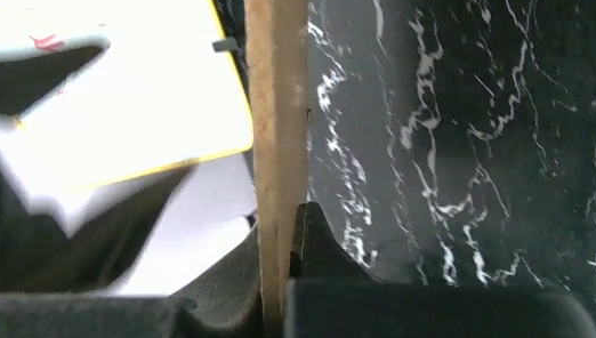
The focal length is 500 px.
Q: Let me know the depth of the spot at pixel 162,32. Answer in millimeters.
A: 534
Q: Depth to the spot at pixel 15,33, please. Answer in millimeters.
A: 541
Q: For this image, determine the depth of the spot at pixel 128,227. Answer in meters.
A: 0.238
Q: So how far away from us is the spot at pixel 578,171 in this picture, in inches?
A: 10.8
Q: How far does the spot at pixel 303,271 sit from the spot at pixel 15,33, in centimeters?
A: 57.0
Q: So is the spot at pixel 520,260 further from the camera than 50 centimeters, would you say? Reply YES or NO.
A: NO.
